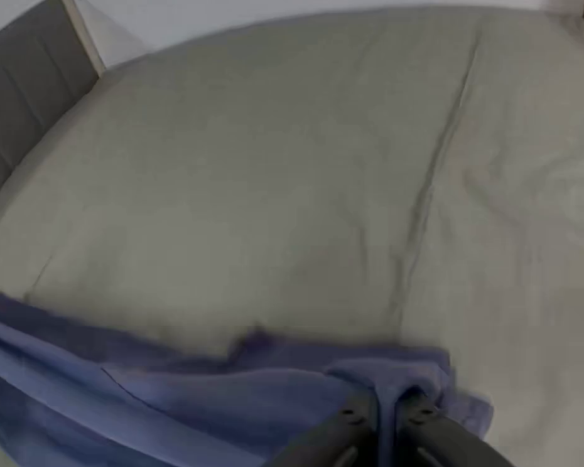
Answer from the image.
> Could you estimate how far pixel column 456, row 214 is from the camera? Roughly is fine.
31 cm
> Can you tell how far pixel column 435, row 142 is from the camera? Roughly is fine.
38 cm
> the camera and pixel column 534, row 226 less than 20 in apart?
yes
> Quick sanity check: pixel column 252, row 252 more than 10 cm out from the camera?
yes
